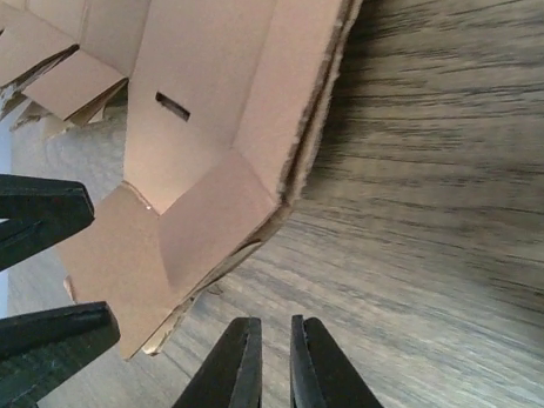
Question: Looking at the wrist feed, should the fingers be moved up or down to point at the cardboard @ (219,2)? Reply in plain English.
Answer: Up, in the image.

Question: Gripper needs to go left or right to reach the cardboard @ (219,2)? Reply in plain English.
Answer: Left, judging by the image.

Question: How far does the TCP still need to travel forward to reach the level of the cardboard @ (219,2)? Reply in plain English.
Answer: The cardboard @ (219,2) is 11.9 cm ahead.

